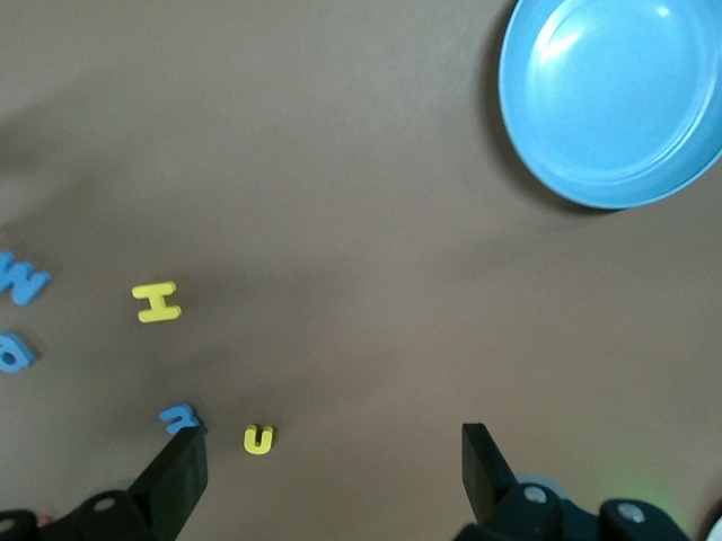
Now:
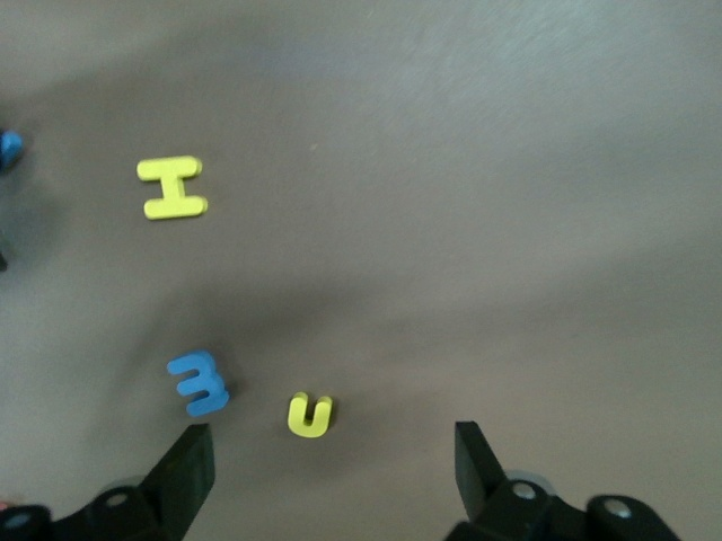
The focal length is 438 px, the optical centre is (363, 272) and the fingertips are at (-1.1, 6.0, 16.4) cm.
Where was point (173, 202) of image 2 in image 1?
[157, 311]
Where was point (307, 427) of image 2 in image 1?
[257, 447]
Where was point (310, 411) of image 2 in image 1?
[258, 436]
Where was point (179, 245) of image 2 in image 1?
[163, 337]
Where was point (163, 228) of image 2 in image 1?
[151, 328]
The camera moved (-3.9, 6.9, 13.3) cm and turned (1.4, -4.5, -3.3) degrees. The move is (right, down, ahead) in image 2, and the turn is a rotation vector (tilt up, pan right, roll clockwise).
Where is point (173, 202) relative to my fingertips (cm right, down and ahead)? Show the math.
Same point in image 1: (157, 311)
Lens distortion: small
Without the rotation = (157, 311) rotated by (-1.4, 4.5, 3.3) degrees = (195, 310)
Shift in y = 310 - 202 = 108 px
Pixels from centre = 310 - 272 = 38 px
Depth = (focal length * move down - pixels from centre * move ahead) / shift = (438 * 6.9 - 38 * 13.3) / 108 = (3022.2 - 505.4) / 108 = 2516.8 / 108 = 23.3 cm
Right of the camera = (x - centre x) * depth / focal length = (173 - 363) * 23.3 / 438 = -10.1 cm
Down from the camera = (y - centre y) * depth / focal length = (202 - 272) * 23.3 / 438 = -3.7 cm
Offset = (right, down, depth) - fingertips = (-10.1, -3.7, 23.3) - (-1.1, 6.0, 16.4) = (-9.0, -9.7, 6.9) cm
Between the fingers? no
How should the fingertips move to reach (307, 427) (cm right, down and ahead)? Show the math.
Same point in image 1: (257, 447)
Lens distortion: small
Without the rotation = (257, 447) rotated by (-1.4, 4.5, 3.3) degrees = (282, 451)
Shift in x = 282 - 307 = -25 px
Pixels from centre = 282 - 363 = -81 px
Depth = (focal length * move right - pixels from centre * move ahead) / shift = (438 * (-3.9) - (-81) * 13.3) / (-25) = (-1708.2 - (-1077.3)) / (-25) = -630.9 / (-25) = 25.2 cm
Right of the camera = (x - centre x) * depth / focal length = (307 - 363) * 25.2 / 438 = -3.2 cm
Down from the camera = (y - centre y) * depth / focal length = (427 - 272) * 25.2 / 438 = 8.9 cm
Offset = (right, down, depth) - fingertips = (-3.2, 8.9, 25.2) - (-1.1, 6.0, 16.4) = (-2.1, 2.9, 8.8) cm
Between the fingers? no
